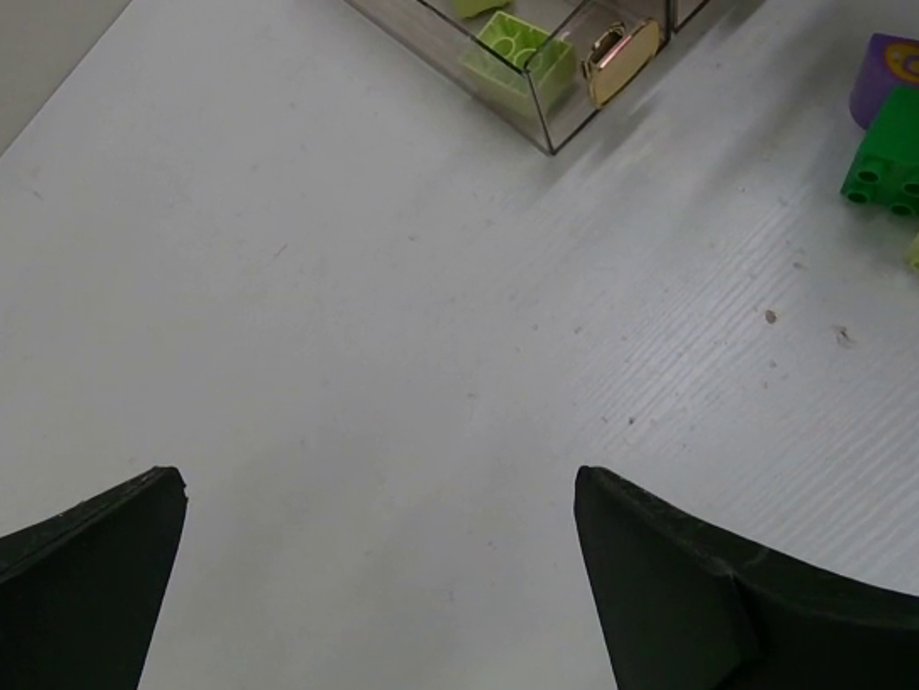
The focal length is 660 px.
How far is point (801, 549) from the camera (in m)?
0.250
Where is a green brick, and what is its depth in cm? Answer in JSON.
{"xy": [891, 172], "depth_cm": 24.7}
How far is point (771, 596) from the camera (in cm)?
7.4
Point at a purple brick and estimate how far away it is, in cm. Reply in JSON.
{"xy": [897, 61], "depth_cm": 24.9}
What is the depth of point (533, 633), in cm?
28.0
